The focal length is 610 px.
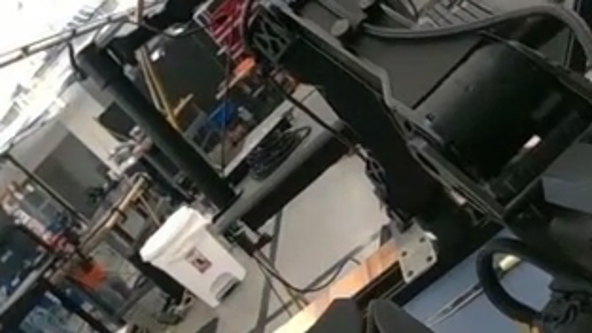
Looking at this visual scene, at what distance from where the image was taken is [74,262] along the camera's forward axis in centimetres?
469.0

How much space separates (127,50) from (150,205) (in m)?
4.30

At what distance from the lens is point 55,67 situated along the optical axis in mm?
5176

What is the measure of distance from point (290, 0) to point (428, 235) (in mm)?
437

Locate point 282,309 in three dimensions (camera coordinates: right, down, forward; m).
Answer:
(-0.072, 0.779, 3.291)

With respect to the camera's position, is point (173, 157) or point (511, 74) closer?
point (511, 74)

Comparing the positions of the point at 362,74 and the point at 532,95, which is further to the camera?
the point at 362,74

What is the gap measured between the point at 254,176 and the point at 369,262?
396 millimetres

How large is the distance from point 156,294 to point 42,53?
7.124 feet

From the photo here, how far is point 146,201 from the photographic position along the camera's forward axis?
5.30 metres

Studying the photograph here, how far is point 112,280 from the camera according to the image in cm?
494.6

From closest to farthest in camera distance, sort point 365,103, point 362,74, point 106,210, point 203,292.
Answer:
1. point 362,74
2. point 365,103
3. point 203,292
4. point 106,210

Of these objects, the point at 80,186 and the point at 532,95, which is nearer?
the point at 532,95

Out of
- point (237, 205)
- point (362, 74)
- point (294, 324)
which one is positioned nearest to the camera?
point (362, 74)

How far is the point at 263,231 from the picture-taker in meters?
1.27

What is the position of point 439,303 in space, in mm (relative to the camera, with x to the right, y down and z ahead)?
(167, 159, 697)

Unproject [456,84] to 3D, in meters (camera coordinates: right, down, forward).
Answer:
(0.082, -0.042, 0.317)

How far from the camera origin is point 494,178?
0.995 feet

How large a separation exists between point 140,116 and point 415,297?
65.5cm

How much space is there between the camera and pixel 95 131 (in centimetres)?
527.3

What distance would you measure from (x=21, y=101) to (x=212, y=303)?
2.45 meters

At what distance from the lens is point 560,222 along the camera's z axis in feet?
0.91

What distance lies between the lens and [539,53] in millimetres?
307
